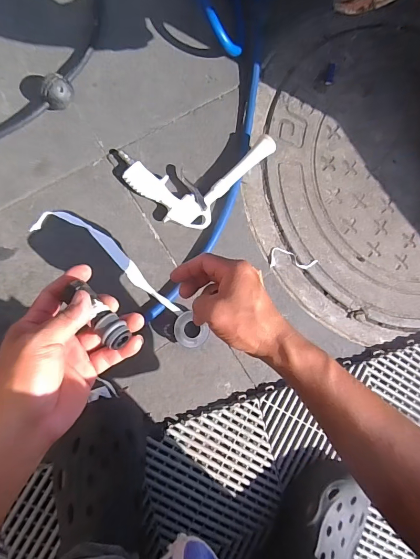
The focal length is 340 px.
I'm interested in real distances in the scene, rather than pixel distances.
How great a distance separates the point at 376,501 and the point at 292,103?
0.618 meters

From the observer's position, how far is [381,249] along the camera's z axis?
641mm

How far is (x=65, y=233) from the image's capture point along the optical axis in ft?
1.718

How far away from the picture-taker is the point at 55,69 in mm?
546

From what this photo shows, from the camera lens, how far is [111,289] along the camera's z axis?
534mm

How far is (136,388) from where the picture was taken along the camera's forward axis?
530mm

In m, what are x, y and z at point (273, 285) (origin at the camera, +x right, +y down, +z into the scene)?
(0.109, 0.010, 0.586)

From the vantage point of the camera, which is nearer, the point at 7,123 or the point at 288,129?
the point at 7,123

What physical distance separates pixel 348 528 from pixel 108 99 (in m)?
0.759

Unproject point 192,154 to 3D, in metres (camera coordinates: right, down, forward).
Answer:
(-0.029, -0.214, 0.582)

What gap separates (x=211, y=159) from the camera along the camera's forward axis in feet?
1.921

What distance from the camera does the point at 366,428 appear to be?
0.294 m

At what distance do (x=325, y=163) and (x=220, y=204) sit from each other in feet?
0.740

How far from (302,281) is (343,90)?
0.385 m

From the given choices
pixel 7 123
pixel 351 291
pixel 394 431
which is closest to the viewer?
pixel 394 431

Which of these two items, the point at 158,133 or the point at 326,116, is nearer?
the point at 158,133

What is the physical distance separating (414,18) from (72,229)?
786 millimetres

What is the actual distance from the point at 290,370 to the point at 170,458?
30.6 centimetres

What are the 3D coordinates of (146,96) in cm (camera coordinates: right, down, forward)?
(-10.7, -30.8, 57.3)

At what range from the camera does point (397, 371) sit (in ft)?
1.977

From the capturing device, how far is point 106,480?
0.432 m

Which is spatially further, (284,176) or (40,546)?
(284,176)

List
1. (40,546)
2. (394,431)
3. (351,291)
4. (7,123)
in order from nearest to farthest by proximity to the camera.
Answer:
(394,431), (40,546), (7,123), (351,291)
